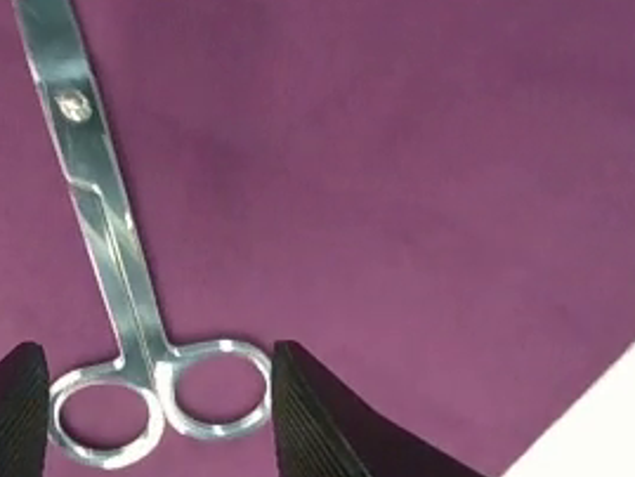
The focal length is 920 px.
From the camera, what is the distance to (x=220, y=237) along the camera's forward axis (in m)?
0.18

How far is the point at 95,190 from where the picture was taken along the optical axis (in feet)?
0.56

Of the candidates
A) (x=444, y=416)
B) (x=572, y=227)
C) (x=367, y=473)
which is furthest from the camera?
(x=444, y=416)

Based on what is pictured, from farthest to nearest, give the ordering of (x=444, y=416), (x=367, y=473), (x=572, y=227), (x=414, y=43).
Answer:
(x=444, y=416)
(x=572, y=227)
(x=414, y=43)
(x=367, y=473)

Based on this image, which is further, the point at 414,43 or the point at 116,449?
the point at 116,449

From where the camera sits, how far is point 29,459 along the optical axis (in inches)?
4.68

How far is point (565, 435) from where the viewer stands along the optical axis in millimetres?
236

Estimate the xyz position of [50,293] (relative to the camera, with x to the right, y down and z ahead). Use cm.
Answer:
(-5.4, 1.1, 18.1)

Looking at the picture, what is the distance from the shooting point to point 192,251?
0.601ft

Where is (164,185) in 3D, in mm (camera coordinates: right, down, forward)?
(-29, -10, 173)

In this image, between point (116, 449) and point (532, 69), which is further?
point (116, 449)

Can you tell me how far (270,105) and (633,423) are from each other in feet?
0.43

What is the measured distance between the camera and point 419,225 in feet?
0.63

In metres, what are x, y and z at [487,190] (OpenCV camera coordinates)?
(0.033, -0.010, 0.190)

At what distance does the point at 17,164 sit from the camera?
0.539 feet

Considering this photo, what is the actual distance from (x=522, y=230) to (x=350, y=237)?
0.118ft

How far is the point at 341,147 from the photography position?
0.18 metres

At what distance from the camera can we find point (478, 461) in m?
0.23

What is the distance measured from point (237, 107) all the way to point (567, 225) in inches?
2.98

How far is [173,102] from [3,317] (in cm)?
5.9

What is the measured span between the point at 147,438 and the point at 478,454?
0.08 m

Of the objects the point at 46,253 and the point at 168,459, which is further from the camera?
the point at 168,459

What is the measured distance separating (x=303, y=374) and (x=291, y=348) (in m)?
0.02
